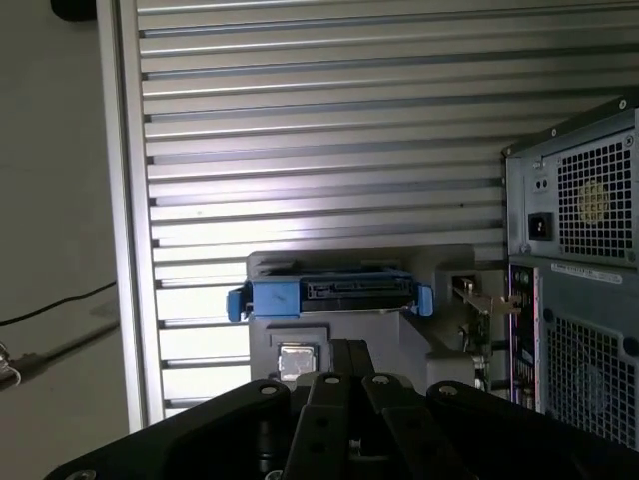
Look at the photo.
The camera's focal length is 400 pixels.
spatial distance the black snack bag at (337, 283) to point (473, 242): no black snack bag in this image
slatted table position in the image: (319, 131)
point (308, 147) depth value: 377 mm
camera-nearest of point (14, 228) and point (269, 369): point (269, 369)
